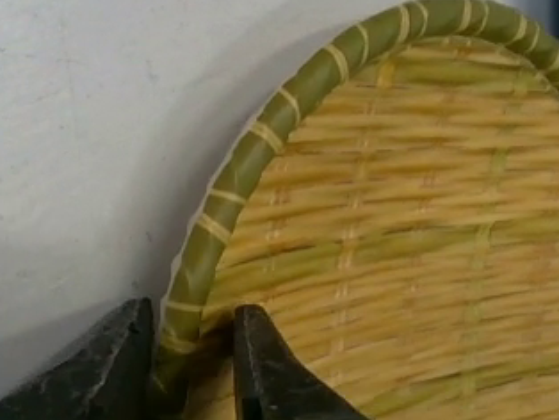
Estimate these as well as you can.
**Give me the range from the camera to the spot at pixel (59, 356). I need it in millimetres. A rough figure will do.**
137 mm

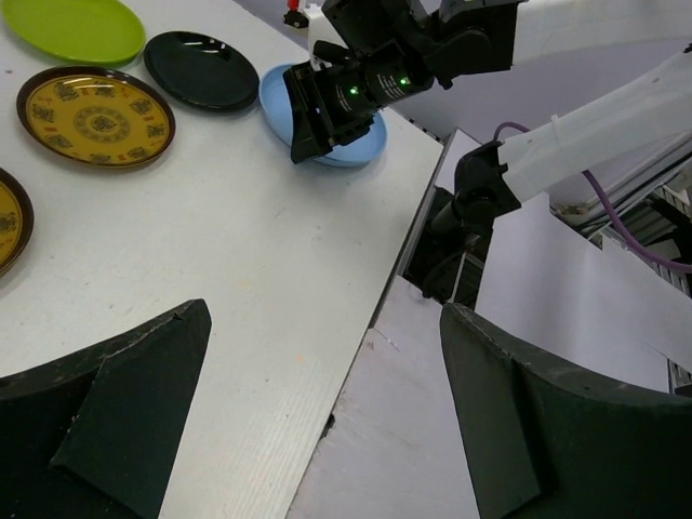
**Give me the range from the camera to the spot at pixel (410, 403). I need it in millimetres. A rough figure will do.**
455 mm

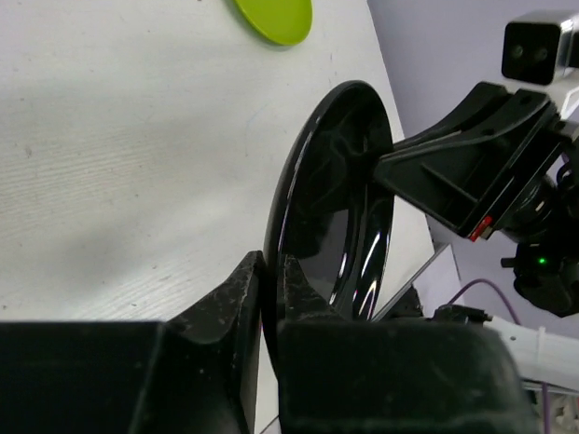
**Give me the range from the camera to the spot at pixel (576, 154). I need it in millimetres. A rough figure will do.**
254 mm

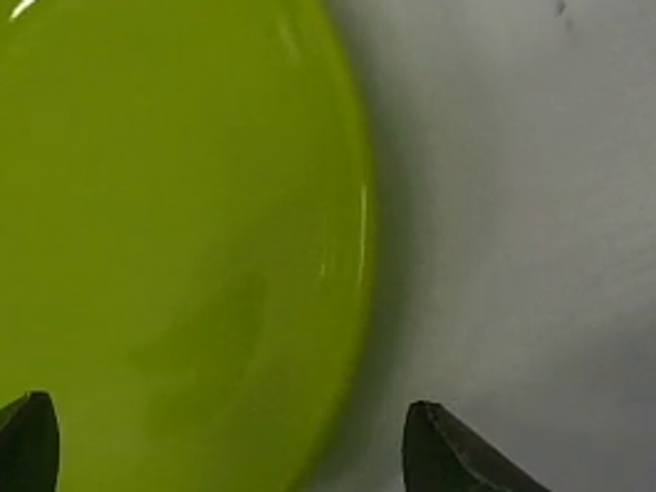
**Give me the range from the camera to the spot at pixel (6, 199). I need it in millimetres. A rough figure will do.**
220 mm

